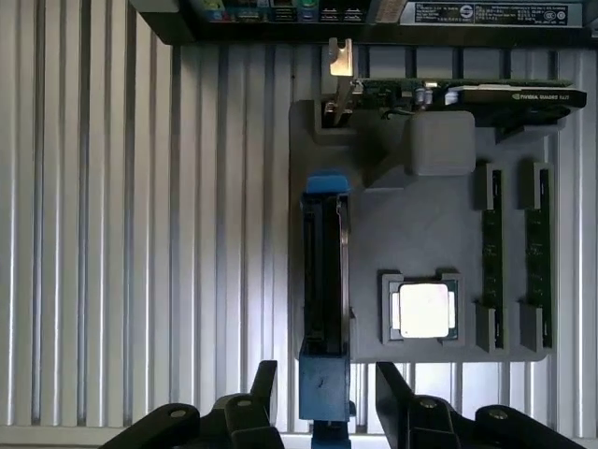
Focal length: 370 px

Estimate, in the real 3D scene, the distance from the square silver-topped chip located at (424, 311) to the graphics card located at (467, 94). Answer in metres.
~0.154 m
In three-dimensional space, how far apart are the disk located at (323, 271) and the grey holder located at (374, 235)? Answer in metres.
~0.151 m
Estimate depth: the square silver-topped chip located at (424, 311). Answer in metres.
~0.276 m
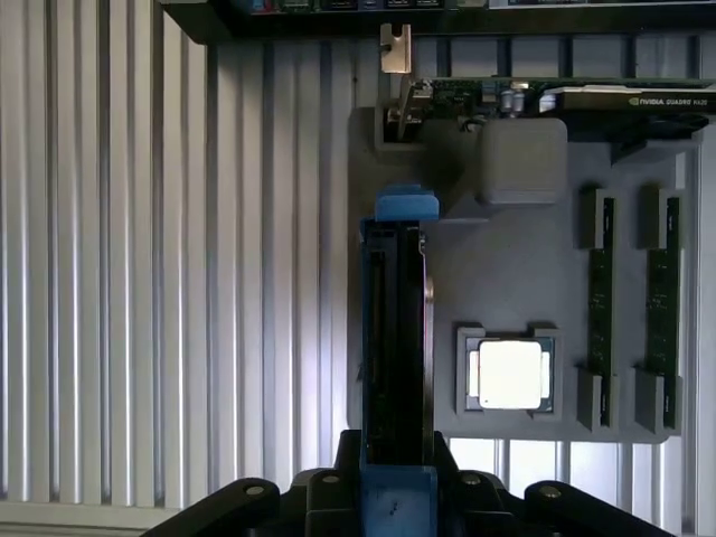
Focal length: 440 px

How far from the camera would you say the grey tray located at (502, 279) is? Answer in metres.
~0.274 m
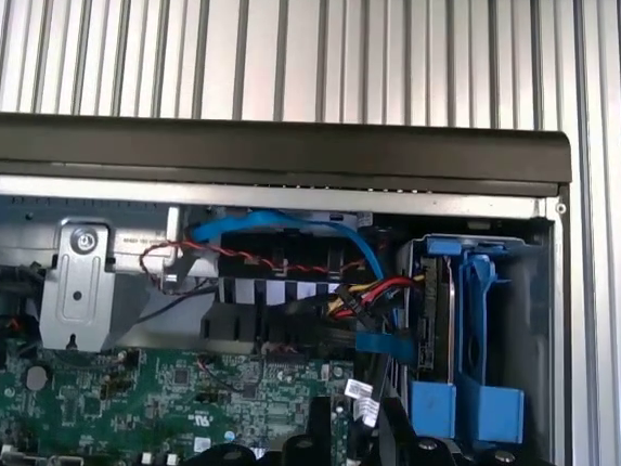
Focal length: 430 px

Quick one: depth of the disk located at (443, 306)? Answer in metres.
~0.221 m
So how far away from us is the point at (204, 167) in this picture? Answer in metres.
~0.220 m
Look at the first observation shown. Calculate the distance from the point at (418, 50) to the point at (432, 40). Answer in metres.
~0.017 m
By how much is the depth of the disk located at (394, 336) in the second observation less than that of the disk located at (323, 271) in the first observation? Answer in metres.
0.027 m
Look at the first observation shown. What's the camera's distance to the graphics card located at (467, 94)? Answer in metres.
~0.219 m
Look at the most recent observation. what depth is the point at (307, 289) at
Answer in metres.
~0.278 m
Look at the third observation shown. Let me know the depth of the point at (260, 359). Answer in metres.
~0.349 m
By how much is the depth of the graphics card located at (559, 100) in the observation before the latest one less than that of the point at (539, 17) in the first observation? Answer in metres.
0.079 m
